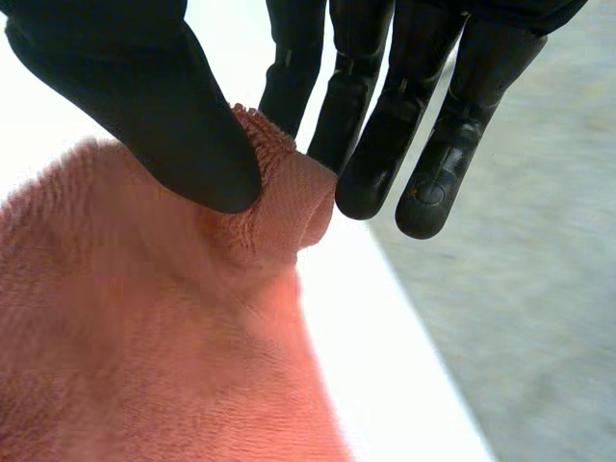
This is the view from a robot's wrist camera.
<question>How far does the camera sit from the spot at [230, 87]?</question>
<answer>67.8 centimeters</answer>
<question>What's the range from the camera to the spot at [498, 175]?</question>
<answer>65.7 centimeters</answer>
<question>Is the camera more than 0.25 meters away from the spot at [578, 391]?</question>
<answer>Yes</answer>
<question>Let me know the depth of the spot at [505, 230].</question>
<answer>61.6 centimeters</answer>
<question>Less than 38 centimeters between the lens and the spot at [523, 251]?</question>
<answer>No</answer>
